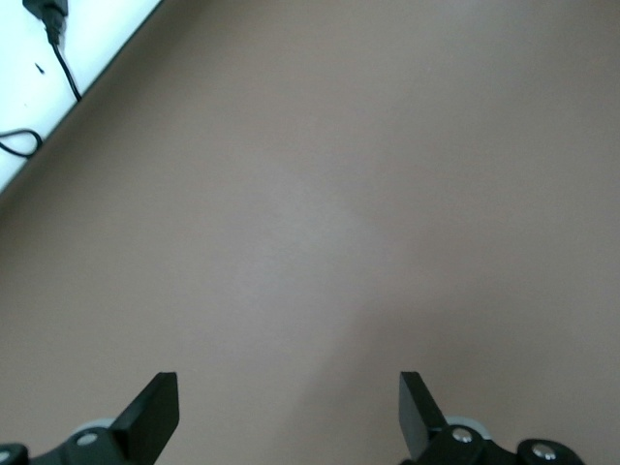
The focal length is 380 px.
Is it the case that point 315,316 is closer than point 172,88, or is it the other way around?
point 315,316

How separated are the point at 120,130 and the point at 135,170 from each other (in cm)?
6.1

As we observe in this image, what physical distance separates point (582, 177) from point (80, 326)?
649mm

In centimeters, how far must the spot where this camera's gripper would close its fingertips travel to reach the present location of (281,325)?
29.3

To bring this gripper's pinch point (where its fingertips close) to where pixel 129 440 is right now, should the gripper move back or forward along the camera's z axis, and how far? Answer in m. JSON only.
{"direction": "back", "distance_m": 0.051}

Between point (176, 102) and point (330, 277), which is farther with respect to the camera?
point (176, 102)

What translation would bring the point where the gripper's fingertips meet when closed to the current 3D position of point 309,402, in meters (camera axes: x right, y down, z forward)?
(0.006, 0.132, 0.274)

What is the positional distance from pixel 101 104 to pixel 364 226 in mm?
393

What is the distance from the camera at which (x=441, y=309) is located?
445mm

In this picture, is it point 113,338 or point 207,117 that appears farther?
point 207,117

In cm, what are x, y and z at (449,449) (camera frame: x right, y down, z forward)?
(3.6, 5.6, 9.8)

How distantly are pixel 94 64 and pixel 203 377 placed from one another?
0.435 m

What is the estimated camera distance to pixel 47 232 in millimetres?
486

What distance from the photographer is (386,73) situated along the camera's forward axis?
49.2 cm

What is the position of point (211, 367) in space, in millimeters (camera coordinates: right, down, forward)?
(-122, 158, 450)

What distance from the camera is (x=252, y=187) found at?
47.9 cm

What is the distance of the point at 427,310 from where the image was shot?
1.461ft

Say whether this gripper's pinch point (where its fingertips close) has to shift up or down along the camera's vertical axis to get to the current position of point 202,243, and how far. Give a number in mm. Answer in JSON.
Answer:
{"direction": "up", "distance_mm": 54}

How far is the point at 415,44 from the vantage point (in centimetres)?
49.5

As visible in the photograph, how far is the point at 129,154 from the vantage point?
0.496m

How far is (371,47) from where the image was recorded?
0.498 m

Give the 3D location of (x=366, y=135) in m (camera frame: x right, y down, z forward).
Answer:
(0.069, -0.130, 0.481)

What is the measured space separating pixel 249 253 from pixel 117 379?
221 millimetres

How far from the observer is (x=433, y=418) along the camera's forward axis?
11.5 cm

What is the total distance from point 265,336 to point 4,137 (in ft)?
1.331
